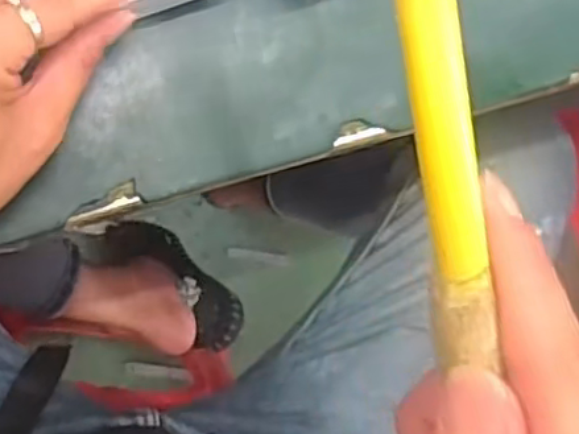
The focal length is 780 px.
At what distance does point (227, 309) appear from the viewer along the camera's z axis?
2.984ft

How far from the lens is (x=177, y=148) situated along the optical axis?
13.77 inches

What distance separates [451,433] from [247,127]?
17.9 cm

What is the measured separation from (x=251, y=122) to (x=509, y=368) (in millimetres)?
179

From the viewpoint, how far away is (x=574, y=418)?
0.710 ft

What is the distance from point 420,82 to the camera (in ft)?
0.633

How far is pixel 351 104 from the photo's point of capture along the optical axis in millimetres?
372

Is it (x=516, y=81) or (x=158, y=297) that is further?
(x=158, y=297)

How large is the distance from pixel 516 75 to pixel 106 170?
199 mm

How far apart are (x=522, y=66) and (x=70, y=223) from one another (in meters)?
0.225

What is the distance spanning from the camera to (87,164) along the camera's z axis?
0.337 metres

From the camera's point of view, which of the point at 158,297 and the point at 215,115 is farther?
the point at 158,297

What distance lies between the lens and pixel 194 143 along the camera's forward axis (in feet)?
1.159

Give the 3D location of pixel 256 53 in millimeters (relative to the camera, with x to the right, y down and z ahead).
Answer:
(-16, -76, 361)

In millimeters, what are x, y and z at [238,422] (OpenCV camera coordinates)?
(-38, 138, 546)

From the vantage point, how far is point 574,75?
1.340 ft

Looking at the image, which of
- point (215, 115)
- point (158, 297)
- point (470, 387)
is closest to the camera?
point (470, 387)

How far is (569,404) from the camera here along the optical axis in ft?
0.710

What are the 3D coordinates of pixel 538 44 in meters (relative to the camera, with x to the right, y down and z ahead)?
(0.114, -0.084, 0.401)

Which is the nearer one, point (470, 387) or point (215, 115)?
point (470, 387)

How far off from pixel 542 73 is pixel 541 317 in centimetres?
21.4

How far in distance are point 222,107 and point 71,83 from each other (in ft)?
0.272

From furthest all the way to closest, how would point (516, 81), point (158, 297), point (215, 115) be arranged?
point (158, 297) → point (516, 81) → point (215, 115)
